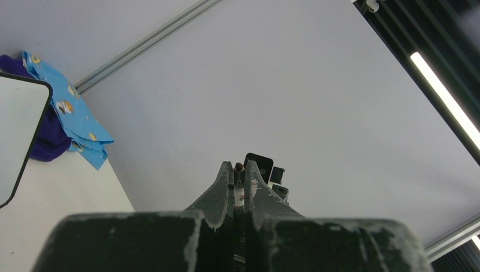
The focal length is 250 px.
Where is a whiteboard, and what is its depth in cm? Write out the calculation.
Location: (275, 81)
Edges: (92, 88), (450, 130)
Span in the image = sqrt((450 - 92)**2 + (130 - 88)**2) = 360 px
True span ~ 116.0 cm
Depth = focal length * true span / span in the image = 250 * 116.0 / 360 = 80.6 cm
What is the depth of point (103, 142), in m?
0.737
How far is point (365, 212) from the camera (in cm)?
72.8
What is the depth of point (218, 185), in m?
0.103
